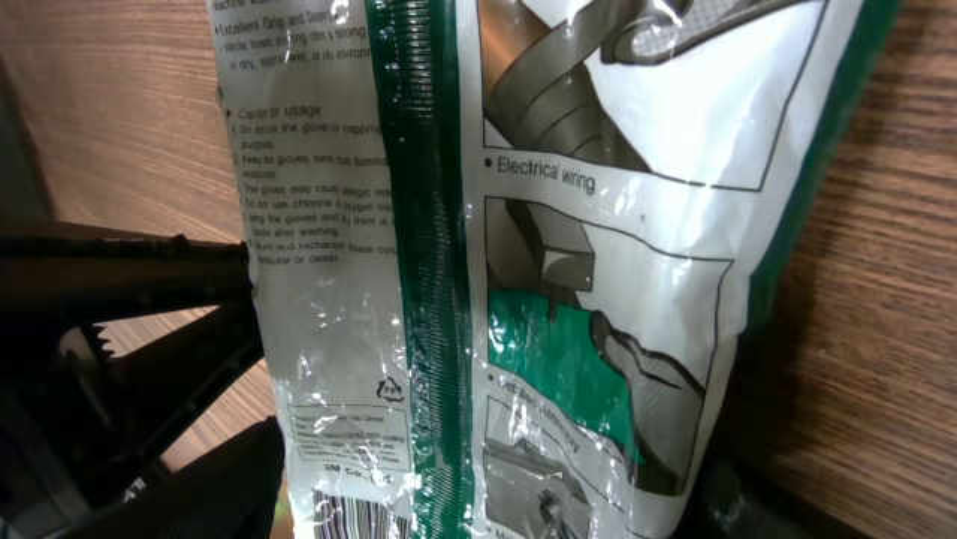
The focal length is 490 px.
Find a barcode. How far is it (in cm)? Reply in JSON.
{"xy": [337, 515], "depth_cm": 14.2}
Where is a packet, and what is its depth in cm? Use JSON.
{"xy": [530, 165], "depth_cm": 8.3}
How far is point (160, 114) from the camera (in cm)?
19.0
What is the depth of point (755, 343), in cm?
8.0
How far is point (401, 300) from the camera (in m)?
0.12
